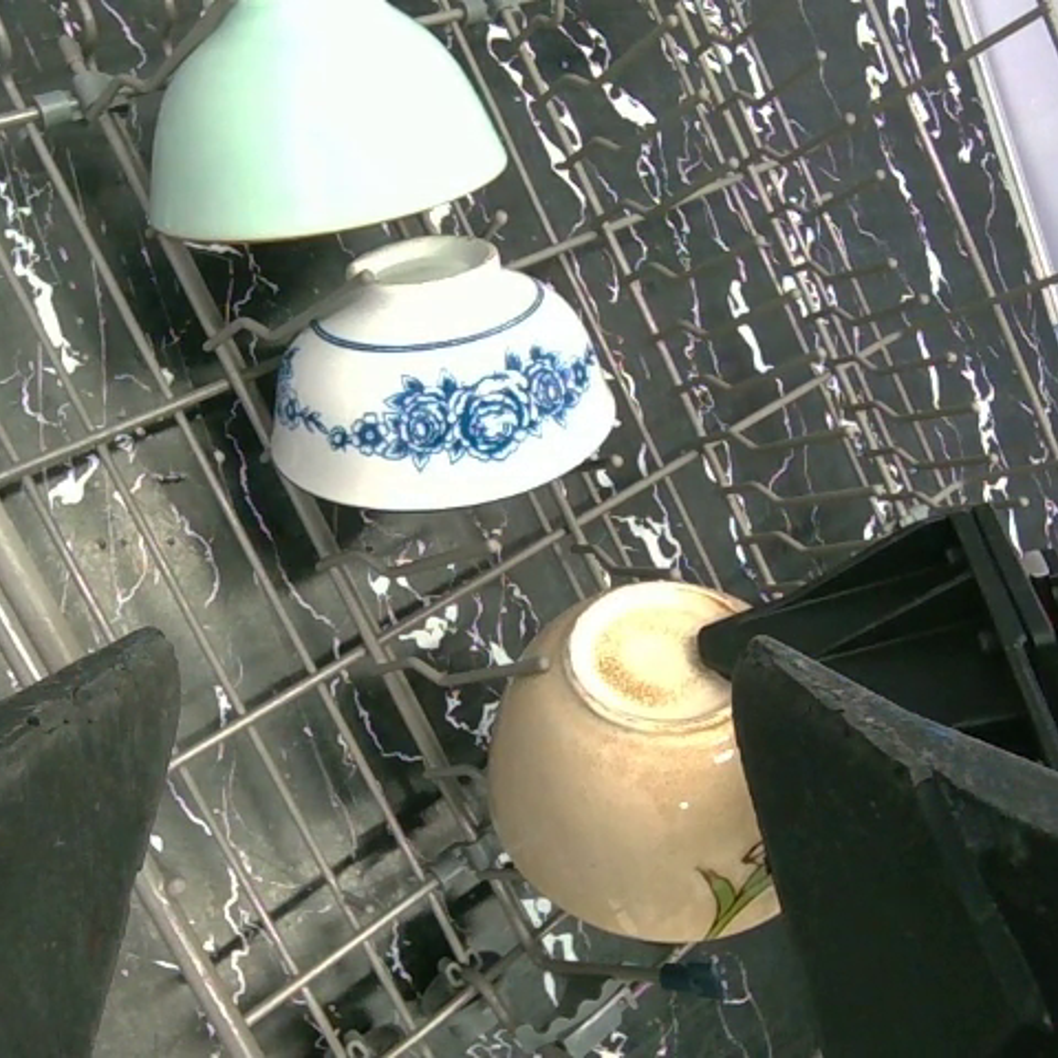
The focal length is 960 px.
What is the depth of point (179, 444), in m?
0.36
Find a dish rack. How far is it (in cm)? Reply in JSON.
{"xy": [825, 358], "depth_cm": 53.9}
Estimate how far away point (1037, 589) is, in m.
0.24
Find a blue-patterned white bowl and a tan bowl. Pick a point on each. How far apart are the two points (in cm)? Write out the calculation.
Blue-patterned white bowl: at (441, 386), depth ≈ 27.4 cm
Tan bowl: at (624, 821), depth ≈ 26.1 cm
Difference across the image ≈ 13.1 cm
Depth difference = 27.4 - 26.1 = 1.3 cm
Straight-line distance = sqrt(difference across the image^2 + depth difference^2) = sqrt(13.1^2 + 1.3^2) = 13.2 cm
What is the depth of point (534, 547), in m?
0.43
